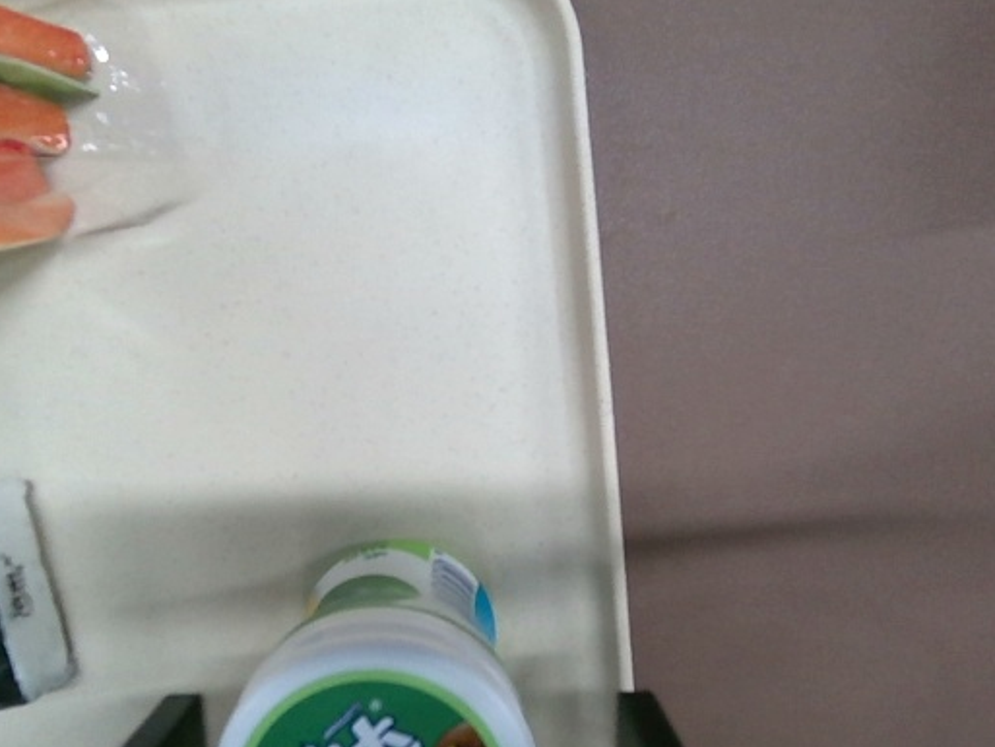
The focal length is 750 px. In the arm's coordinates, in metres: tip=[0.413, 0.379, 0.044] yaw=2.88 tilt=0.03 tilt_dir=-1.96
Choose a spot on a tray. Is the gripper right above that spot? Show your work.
Tray: at (342, 348)
Spot straight below the gripper: (417, 704)
Gap right in the image ≈ -0.021 m
Gap up in the image ≈ 0.075 m
Image right, in the arm's axes = (cos(yaw), sin(yaw)) = (cos(2.88), sin(2.88)) = (-0.966, 0.259)
Image up, in the arm's axes = (-sin(yaw), cos(yaw)) = (-0.259, -0.966)
Move = gap right × image right + gap up × image up = -0.021 × (-0.966, 0.259) + 0.075 × (-0.259, -0.966) = (0.001, -0.078) m
Goal = tip + move = (0.413, 0.379) + (0.001, -0.078) = (0.414, 0.301) m
Length of the move = √(0.001² + (-0.078)²) = 0.078 m
Lined up (within 0.02 m)? 0.078 ≥ 0.02, so no
